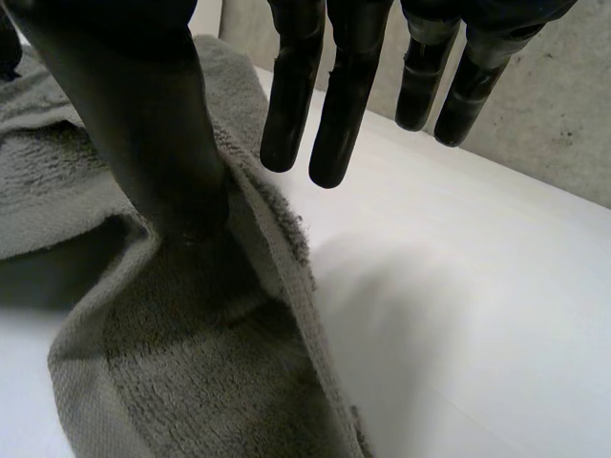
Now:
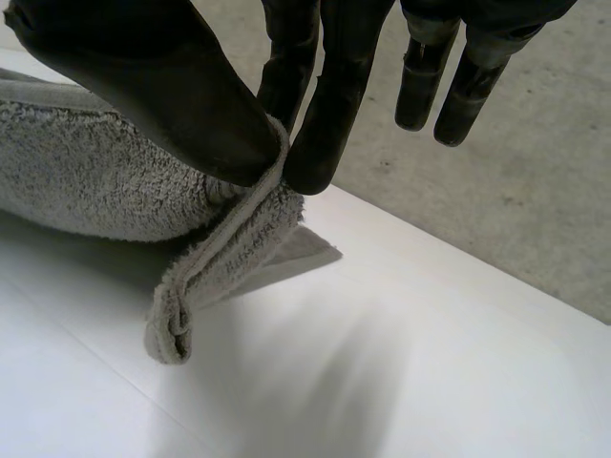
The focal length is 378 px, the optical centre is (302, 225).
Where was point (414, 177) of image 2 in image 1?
[609, 148]
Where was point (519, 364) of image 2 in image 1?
out of view
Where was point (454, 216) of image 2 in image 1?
out of view
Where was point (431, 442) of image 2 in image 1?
out of view
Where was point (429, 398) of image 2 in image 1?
out of view
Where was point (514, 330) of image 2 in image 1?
out of view
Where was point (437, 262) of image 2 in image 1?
out of view
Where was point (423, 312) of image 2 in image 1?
out of view
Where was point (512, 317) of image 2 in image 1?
out of view
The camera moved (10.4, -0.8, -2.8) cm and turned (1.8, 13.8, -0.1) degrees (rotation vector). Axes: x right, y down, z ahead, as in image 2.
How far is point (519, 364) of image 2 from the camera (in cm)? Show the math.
In image 1: out of view, so can't triangulate
Depth by eye: about 41.2 cm
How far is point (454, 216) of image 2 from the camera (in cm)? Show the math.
In image 1: out of view, so can't triangulate
Depth by eye: about 63.3 cm
